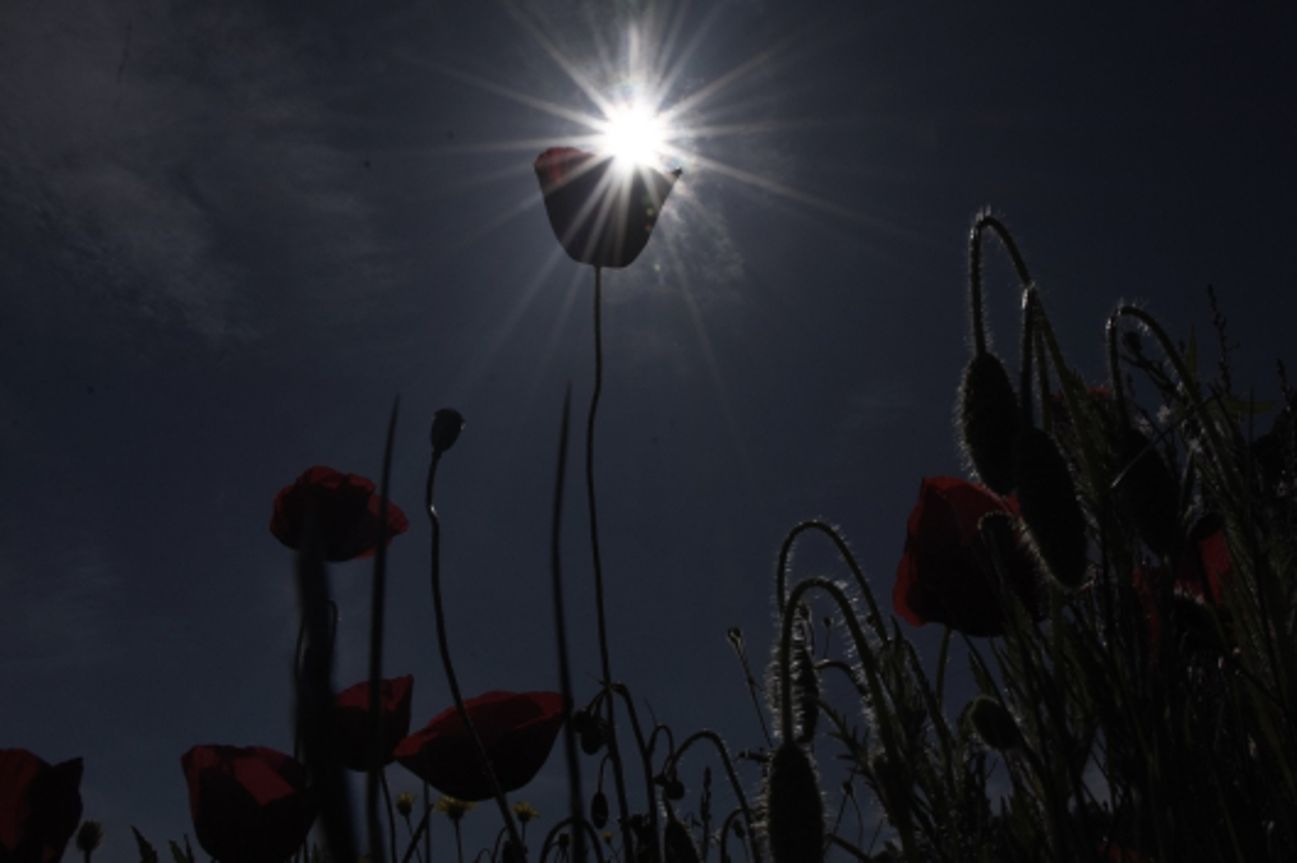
Please determine whether the silhouetted poppy flower at (498, 734) is closer to the camera than the seed pod at (1050, 508).
A. No B. Yes

A. No

Where along the depth axis is the spot at (1048, 496), counting from the camera?
A. 27.5 cm B. 19.6 cm

B. 19.6 cm

How far would I have to move to get from the silhouetted poppy flower at (498, 734) to the seed pod at (1050, 508) in a straight line?
A. 17.8 cm B. 3.4 cm C. 5.9 cm D. 10.3 cm

A. 17.8 cm

